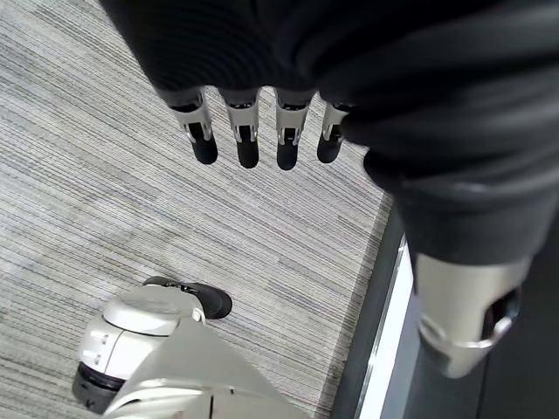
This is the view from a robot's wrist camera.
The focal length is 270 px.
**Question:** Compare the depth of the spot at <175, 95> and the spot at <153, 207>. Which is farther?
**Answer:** spot at <153, 207>

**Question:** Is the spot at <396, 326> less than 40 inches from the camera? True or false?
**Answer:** True.

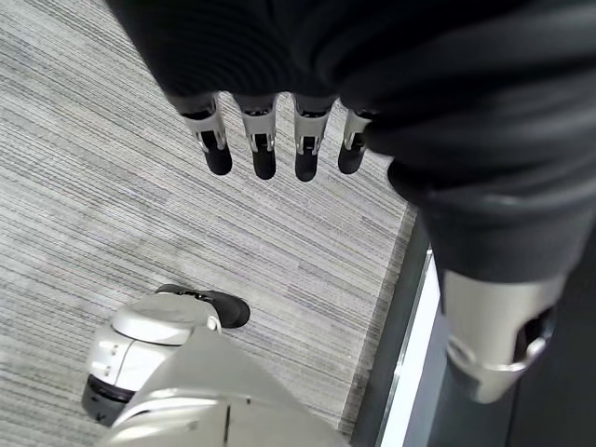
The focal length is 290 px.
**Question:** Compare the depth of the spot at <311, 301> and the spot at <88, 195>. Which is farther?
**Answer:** spot at <311, 301>

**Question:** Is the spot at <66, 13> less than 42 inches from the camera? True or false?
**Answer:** True.

